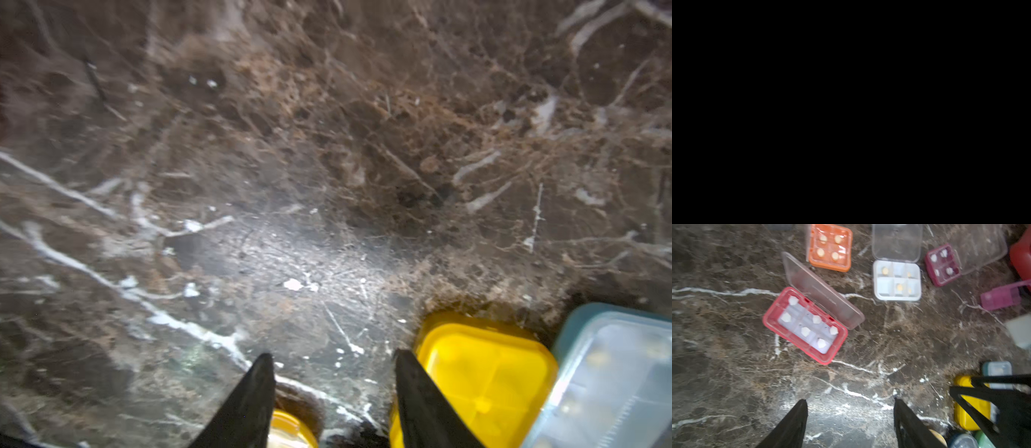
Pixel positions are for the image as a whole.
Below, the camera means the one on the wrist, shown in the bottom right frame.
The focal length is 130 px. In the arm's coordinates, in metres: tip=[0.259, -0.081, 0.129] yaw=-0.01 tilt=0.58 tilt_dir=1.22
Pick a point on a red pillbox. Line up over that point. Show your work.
Red pillbox: pixel (805, 326)
Where the gripper would land: (833, 373)
Offset right in the image ~ -0.047 m
Offset up in the image ~ 0.073 m
Image right, in the arm's axes = (cos(yaw), sin(yaw)) = (cos(-0.01), sin(-0.01)) = (1.000, -0.010)
Image up, in the arm's axes = (-sin(yaw), cos(yaw)) = (0.010, 1.000)
Move = offset right * image right + offset up * image up = -0.047 * (1.000, -0.010) + 0.073 * (0.010, 1.000) = (-0.046, 0.073) m
Target = tip + move = (0.259, -0.081) + (-0.046, 0.073) = (0.213, -0.008) m
Length of the move = sqrt((-0.046)**2 + 0.073**2) = 0.086 m
Lined up before moving (within 0.02 m)? 0.086 >= 0.02, so no
